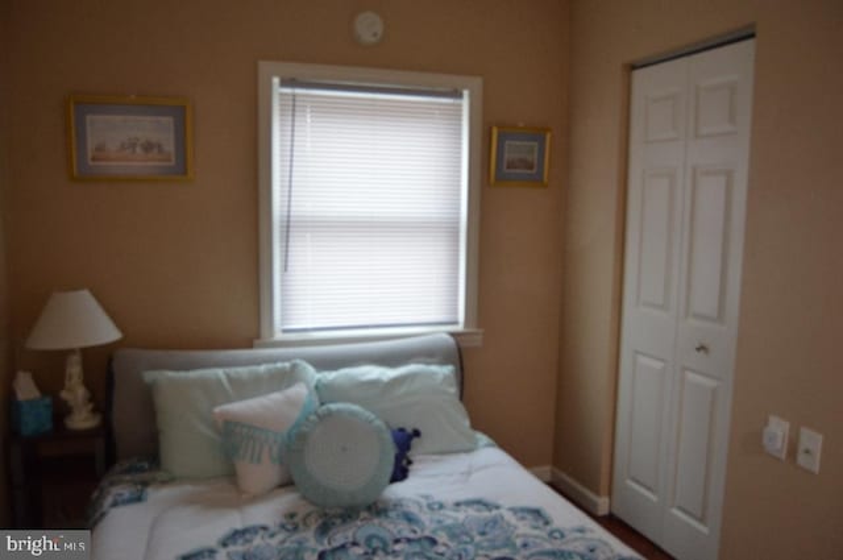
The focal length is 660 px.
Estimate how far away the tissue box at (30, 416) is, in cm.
243.6
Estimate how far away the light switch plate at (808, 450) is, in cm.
206.6
